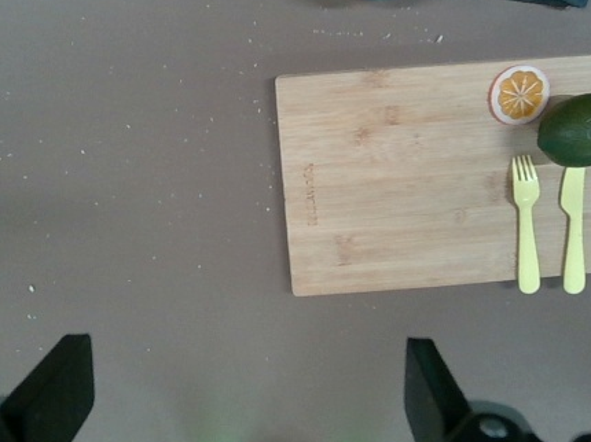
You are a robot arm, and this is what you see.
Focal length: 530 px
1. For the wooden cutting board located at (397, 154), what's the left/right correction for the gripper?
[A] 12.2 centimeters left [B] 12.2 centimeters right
B
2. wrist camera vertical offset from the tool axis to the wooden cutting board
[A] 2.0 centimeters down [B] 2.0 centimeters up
B
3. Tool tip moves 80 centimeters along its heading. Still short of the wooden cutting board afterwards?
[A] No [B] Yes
A
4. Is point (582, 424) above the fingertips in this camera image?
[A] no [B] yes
A
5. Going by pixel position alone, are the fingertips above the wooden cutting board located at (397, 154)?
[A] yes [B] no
B
